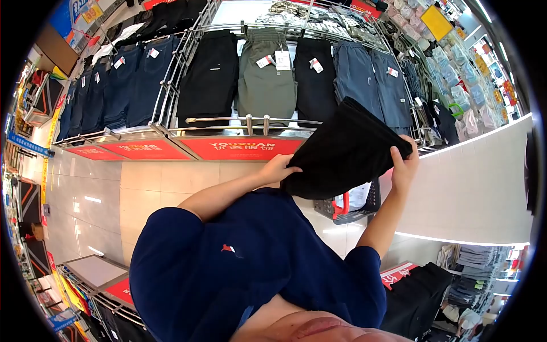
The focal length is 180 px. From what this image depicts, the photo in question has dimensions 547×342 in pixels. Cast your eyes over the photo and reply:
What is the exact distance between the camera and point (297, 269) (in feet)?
0.80

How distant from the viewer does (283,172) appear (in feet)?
1.66

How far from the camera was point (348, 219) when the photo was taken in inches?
39.59

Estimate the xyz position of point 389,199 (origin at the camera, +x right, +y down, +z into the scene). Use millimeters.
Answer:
(286, 68, 351)

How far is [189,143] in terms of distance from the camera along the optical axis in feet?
3.15

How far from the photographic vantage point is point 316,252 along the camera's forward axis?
322 mm

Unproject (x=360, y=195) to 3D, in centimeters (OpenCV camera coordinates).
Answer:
(62.1, 16.9, 110.0)

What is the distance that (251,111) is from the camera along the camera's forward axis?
2.459ft

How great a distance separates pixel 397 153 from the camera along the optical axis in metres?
0.29

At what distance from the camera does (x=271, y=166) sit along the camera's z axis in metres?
0.49

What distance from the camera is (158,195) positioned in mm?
1366

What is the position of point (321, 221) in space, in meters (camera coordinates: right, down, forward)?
(0.483, 0.486, 1.593)

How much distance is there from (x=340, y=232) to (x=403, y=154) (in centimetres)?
142.9
